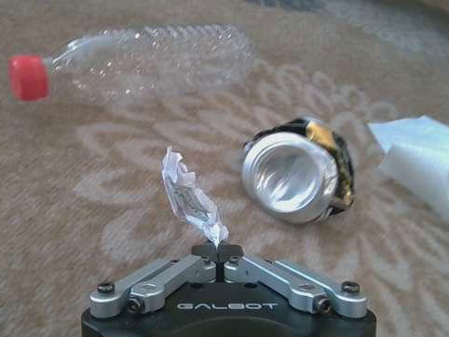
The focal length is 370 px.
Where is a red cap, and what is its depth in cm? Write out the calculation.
Position in the image: (28, 77)
Opposite edges: (27, 55), (27, 100)
Span in the image = 100 - 55 = 45 px
True span: about 3.1 cm
Depth = focal length * true span / span in the image = 370 * 3.1 / 45 = 25.5 cm
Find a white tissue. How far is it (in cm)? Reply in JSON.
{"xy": [431, 159], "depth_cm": 32.6}
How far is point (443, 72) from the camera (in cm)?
65.1
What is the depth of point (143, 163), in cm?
27.3
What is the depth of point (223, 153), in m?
0.309
